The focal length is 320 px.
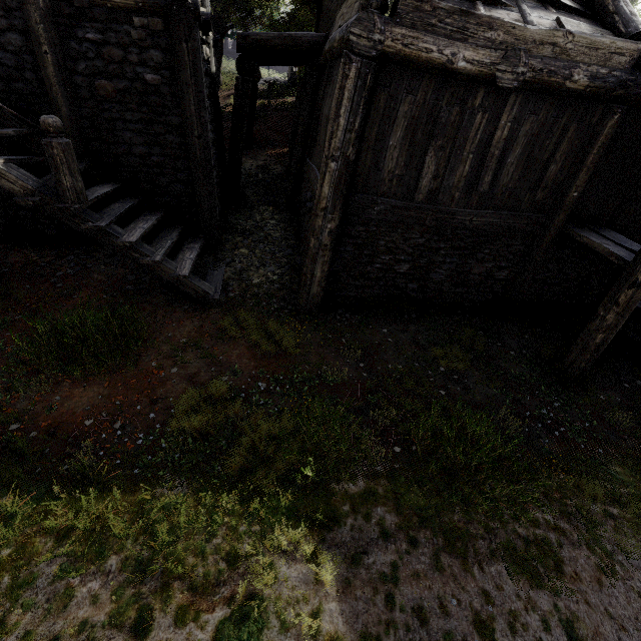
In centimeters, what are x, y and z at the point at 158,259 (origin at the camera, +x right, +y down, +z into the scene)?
(-322, -121, 638)

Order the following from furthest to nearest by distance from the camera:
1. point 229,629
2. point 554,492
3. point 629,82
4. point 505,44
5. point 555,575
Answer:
1. point 629,82
2. point 505,44
3. point 554,492
4. point 555,575
5. point 229,629

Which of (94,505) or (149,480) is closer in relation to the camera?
(94,505)

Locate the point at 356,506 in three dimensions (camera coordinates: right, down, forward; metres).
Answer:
(0.44, 2.28, 3.94)

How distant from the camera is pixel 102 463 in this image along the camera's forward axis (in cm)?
371

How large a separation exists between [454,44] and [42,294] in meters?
8.94

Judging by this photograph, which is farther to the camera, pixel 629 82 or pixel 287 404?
pixel 629 82

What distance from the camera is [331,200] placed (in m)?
5.91

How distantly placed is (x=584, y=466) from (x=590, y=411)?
61.1 inches

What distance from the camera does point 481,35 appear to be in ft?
16.7

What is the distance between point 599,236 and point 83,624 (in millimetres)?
9694

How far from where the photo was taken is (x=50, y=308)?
640 centimetres

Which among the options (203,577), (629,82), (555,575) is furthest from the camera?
(629,82)

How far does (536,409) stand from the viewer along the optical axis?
5.76 meters

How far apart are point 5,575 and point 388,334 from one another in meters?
6.33

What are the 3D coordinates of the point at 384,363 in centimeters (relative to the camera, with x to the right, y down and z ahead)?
(125, 84, 629)

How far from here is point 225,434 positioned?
459cm

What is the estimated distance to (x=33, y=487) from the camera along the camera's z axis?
378cm

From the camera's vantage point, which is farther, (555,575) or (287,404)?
(287,404)

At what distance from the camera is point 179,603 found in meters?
3.00

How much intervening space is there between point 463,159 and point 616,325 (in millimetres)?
4072

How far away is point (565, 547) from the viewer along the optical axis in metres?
3.76

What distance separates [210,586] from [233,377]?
2.97 metres
